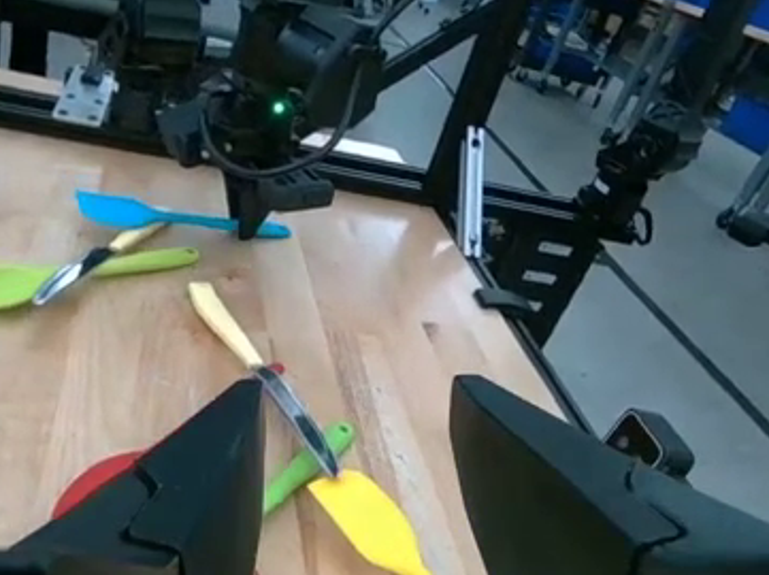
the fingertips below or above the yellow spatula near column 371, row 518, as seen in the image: Above.
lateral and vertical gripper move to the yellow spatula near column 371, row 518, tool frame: 0.034 m to the right and 0.191 m down.
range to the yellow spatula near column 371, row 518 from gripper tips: 0.285 m.
